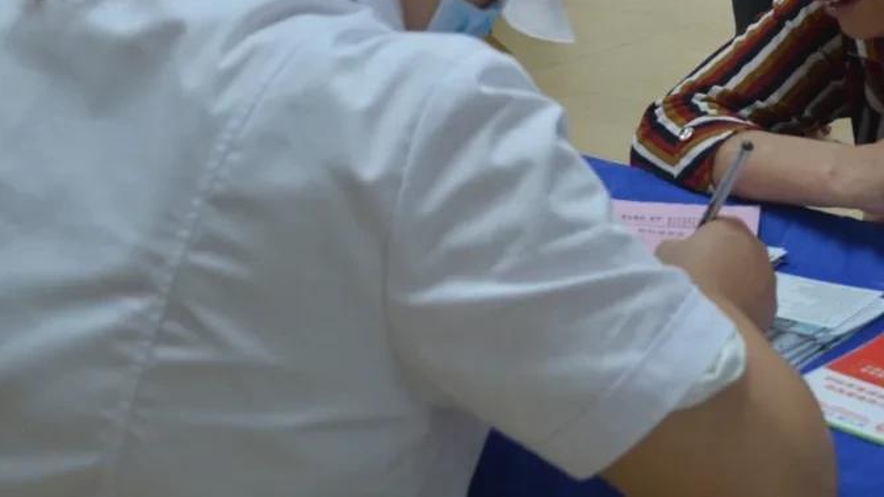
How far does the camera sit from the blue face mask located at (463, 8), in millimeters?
approximately 1725 millimeters
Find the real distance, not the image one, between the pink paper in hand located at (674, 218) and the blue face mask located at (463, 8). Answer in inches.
approximately 21.9 inches
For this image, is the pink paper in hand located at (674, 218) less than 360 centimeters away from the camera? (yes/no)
yes
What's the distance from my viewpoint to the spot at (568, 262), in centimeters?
approximately 148.7 centimeters
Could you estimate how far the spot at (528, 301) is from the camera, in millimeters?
approximately 1475 millimeters
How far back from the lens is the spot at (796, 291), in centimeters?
approximately 206.6 centimeters
